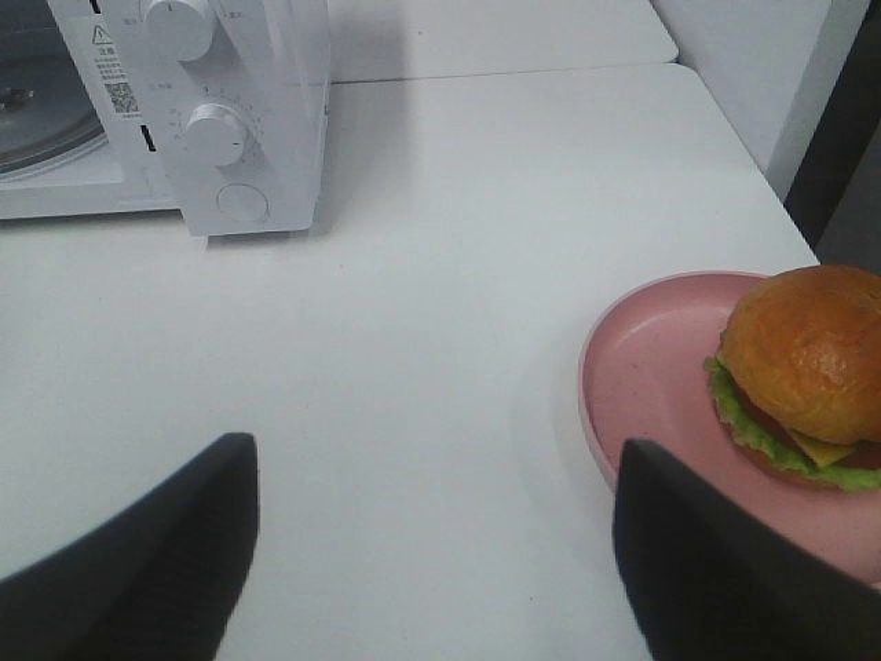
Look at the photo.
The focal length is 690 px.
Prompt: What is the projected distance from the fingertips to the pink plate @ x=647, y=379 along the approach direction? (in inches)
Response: 10.8in

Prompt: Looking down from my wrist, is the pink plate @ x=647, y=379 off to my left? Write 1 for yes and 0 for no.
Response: 0

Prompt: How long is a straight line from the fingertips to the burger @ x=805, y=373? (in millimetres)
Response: 279mm

